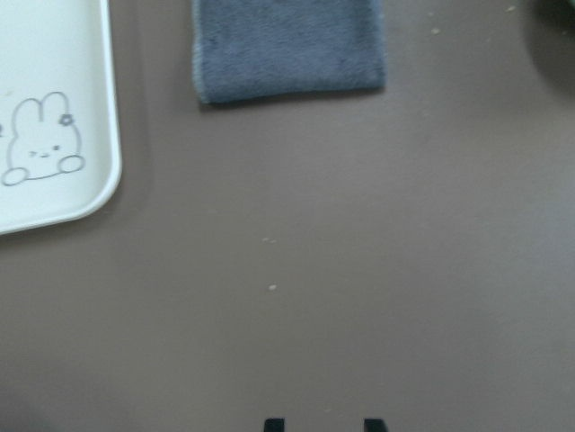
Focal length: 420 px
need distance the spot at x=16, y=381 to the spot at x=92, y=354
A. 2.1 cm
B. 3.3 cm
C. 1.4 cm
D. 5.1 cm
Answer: D. 5.1 cm
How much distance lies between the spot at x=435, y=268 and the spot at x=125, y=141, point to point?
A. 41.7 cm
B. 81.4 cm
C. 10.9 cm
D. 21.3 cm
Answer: D. 21.3 cm
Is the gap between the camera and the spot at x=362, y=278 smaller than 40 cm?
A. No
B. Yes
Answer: B. Yes
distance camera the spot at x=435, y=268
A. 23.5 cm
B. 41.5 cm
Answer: A. 23.5 cm
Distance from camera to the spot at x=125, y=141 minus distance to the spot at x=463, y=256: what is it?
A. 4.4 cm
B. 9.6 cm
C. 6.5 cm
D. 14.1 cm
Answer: A. 4.4 cm
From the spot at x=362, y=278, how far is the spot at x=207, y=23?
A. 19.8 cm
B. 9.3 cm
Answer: A. 19.8 cm
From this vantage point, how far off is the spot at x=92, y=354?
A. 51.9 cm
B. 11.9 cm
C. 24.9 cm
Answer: C. 24.9 cm
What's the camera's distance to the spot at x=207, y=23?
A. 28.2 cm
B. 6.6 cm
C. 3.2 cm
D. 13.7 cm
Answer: A. 28.2 cm
